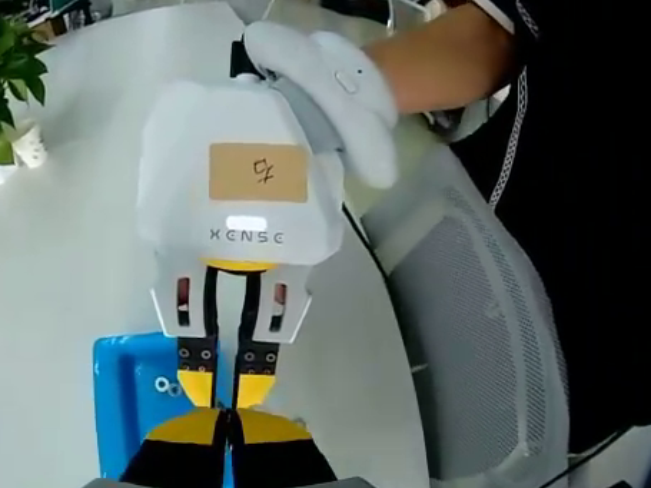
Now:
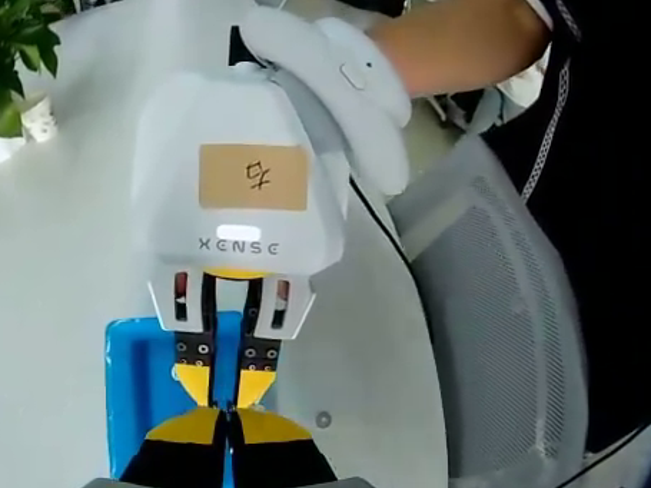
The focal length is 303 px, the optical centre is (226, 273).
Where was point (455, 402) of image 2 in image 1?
[434, 408]
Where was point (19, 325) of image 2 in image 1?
[16, 344]
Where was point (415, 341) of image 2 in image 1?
[390, 350]
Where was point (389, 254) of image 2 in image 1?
[368, 264]
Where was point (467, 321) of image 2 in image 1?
[443, 329]
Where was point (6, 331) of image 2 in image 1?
[5, 349]
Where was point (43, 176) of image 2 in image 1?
[35, 202]
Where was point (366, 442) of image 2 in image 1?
[343, 449]
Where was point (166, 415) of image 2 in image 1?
[152, 425]
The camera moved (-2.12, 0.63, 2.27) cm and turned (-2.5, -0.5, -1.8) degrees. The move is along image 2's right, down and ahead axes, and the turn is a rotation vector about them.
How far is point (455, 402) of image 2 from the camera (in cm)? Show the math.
Match in image 1: (434, 408)
Lens distortion: too large to triangulate
Depth ≈ 25.2 cm
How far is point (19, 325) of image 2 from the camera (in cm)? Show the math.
Match in image 1: (16, 344)
Lens distortion: too large to triangulate
Depth ≈ 29.7 cm
